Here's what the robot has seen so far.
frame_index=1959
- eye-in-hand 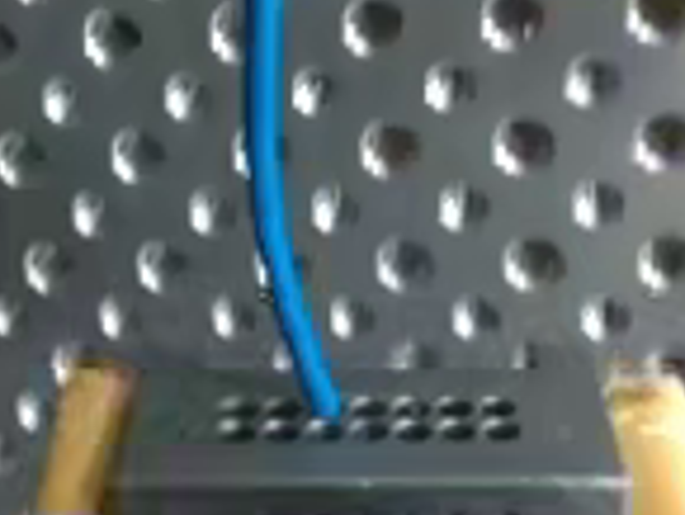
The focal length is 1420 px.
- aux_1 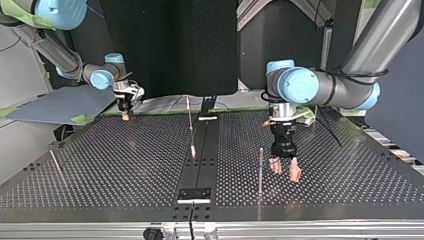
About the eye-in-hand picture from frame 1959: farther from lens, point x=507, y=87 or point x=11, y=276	point x=11, y=276
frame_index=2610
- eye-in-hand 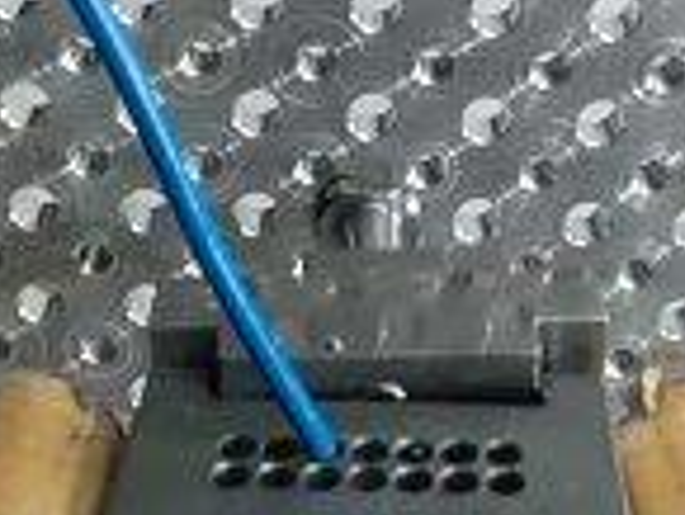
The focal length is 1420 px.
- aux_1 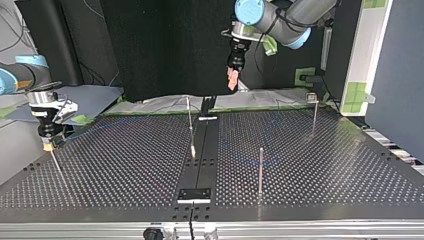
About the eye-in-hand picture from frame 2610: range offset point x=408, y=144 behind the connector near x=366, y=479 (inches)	5.2
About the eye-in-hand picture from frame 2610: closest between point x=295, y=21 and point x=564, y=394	point x=564, y=394
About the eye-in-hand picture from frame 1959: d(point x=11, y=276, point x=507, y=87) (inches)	3.5
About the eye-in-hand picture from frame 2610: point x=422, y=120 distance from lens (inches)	9.6
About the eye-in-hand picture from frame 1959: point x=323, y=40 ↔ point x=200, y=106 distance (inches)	0.9
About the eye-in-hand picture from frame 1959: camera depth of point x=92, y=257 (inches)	9.1
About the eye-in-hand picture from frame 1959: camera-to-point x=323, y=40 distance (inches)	8.0
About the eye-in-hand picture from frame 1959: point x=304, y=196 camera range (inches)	8.5
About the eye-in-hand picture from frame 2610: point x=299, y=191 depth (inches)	9.9
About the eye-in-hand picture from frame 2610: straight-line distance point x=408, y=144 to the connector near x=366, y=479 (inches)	5.5
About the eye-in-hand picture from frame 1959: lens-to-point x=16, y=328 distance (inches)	9.6
